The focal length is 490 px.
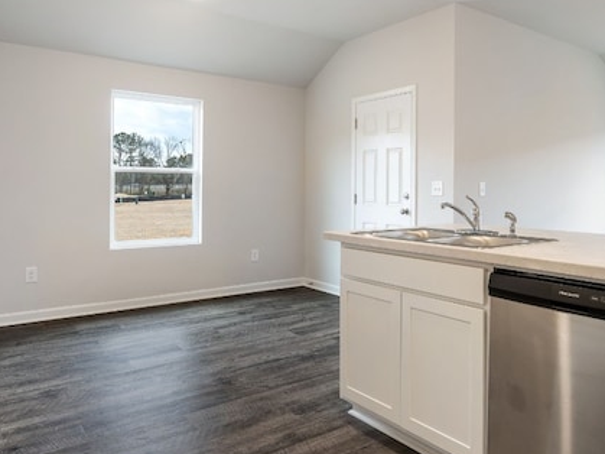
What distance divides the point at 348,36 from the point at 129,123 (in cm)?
234

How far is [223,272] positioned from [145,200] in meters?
1.10

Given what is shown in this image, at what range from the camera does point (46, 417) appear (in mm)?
2688

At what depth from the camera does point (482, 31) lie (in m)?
3.93

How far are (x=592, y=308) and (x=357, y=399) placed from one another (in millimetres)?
1297

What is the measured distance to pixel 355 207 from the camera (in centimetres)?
503

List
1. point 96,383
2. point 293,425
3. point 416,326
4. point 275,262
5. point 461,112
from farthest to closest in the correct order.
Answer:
point 275,262 > point 461,112 > point 96,383 > point 293,425 > point 416,326

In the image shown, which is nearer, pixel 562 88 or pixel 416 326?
pixel 416 326

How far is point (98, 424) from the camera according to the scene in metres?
2.58

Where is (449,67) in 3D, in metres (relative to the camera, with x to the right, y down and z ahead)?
(1.21, -1.31, 3.82)

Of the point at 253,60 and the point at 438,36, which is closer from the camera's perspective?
the point at 438,36

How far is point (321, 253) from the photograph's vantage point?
221 inches

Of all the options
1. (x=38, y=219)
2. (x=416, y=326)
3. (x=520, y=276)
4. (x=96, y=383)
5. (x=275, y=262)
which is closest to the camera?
(x=520, y=276)

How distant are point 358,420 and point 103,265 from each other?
10.6 feet

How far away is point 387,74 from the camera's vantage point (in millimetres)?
4459

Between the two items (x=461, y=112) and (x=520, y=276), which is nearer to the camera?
(x=520, y=276)

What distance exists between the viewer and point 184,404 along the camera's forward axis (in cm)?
276

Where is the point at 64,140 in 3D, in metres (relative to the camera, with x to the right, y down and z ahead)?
(-2.09, -0.77, 4.59)

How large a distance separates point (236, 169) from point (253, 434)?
136 inches

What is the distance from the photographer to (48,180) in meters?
4.56

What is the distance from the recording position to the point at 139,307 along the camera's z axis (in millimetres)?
4981

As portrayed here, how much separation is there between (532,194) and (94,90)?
4184mm

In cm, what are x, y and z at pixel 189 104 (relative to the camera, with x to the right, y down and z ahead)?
(-116, -129, 524)
